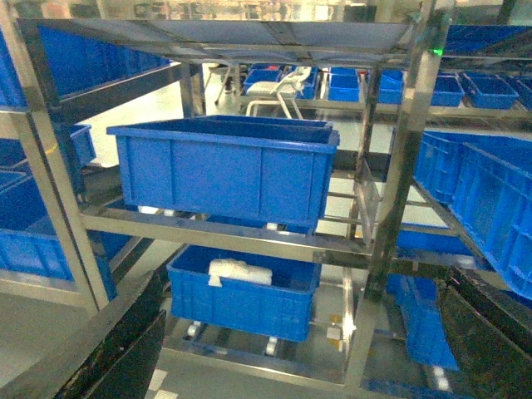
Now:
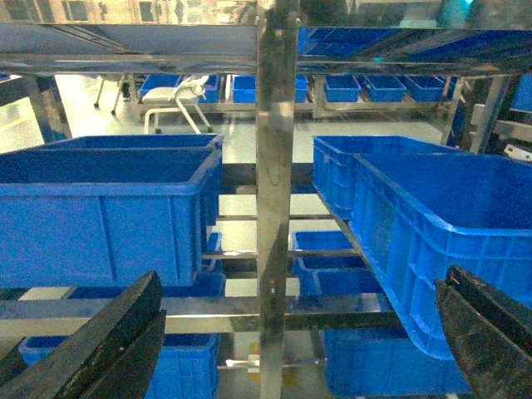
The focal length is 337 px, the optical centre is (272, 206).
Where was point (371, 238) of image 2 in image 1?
[473, 215]
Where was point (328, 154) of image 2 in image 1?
[434, 144]
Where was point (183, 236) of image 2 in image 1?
[316, 186]
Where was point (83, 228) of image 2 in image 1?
[245, 171]
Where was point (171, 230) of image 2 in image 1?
[309, 180]
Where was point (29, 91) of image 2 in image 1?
[183, 75]
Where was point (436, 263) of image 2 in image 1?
out of view
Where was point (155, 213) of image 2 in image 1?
[300, 164]
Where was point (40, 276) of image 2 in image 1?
[207, 204]
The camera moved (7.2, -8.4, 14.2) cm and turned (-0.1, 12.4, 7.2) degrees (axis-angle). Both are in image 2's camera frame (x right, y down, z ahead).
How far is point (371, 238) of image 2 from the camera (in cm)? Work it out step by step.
Same point in image 1: (473, 215)
Lens distortion: small
Corrected for the turn = (473, 215) rotated by (0.1, -12.4, -7.2) degrees = (384, 195)
Disparity in y = 195 − 238 = -43 px
Pixels from centre = 195 − 206 = -11 px
Depth = (focal length × move down − pixels from centre × move ahead) ÷ disparity = (337 × (-8.4) − (-11) × 14.2) ÷ (-43) = (-2830.8 − (-156.2)) ÷ (-43) = -2674.6 ÷ (-43) = 62.2 cm
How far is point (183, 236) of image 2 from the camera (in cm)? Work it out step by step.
Same point in image 1: (316, 186)
Lens distortion: small
Corrected for the turn = (316, 186) rotated by (0.1, -12.4, -7.2) degrees = (240, 185)
Disparity in x = 240 − 183 = 57 px
Pixels from centre = 240 − 272 = -32 px
Depth = (focal length × move right − pixels from centre × move ahead) ÷ disparity = (337 × 7.2 − (-32) × 14.2) ÷ 57 = (2426.4 − (-454.4)) ÷ 57 = 2880.8 ÷ 57 = 50.5 cm
